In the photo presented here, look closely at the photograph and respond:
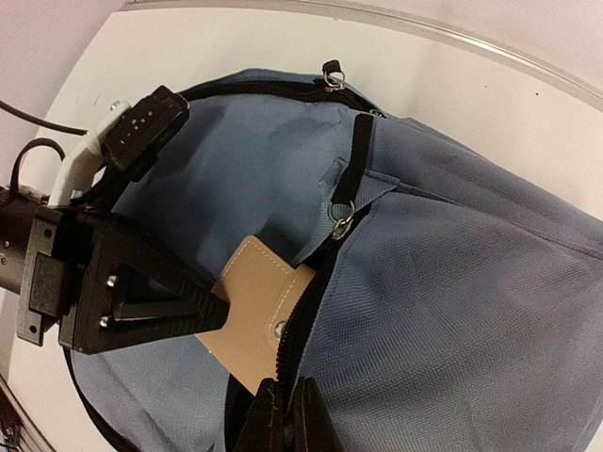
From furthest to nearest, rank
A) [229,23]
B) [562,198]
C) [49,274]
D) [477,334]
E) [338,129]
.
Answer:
1. [229,23]
2. [562,198]
3. [338,129]
4. [477,334]
5. [49,274]

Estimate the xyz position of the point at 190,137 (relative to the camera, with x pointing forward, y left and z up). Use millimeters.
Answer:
(210, 71, 62)

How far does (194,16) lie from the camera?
0.398 metres

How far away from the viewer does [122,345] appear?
140 millimetres

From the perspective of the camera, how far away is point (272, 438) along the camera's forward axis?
62 millimetres

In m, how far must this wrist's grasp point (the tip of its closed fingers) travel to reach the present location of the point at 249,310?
0.075

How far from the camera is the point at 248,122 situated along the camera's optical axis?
202mm

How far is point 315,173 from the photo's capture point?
0.183 meters

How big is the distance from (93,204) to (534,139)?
14.67 inches

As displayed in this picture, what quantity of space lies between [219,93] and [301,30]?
0.204m

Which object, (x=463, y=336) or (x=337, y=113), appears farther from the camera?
(x=337, y=113)

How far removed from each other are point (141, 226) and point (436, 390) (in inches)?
7.74

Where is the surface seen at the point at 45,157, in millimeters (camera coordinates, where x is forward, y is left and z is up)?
(427, 418, 116)

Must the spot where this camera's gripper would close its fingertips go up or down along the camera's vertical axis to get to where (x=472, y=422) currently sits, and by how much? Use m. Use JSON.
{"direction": "down", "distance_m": 0.048}

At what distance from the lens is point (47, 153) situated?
427mm

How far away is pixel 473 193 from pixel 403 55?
0.723 ft

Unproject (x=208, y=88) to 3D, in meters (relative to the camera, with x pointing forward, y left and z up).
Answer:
(0.207, 0.060, 0.096)

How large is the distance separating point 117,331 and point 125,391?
108 millimetres

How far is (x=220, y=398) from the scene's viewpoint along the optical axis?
0.615 feet

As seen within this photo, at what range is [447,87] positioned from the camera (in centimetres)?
28.3

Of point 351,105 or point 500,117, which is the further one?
point 500,117

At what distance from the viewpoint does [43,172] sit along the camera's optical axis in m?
0.419

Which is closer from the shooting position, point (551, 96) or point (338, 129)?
point (338, 129)

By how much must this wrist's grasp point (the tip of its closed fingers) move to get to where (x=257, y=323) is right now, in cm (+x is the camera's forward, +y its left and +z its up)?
(6.6, 2.1, 0.2)

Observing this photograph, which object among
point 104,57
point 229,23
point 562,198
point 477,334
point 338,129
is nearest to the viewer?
point 477,334

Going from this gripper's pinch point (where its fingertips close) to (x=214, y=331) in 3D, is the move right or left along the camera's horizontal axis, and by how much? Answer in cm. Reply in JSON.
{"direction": "left", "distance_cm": 4.6}

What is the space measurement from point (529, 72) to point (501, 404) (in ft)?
1.094
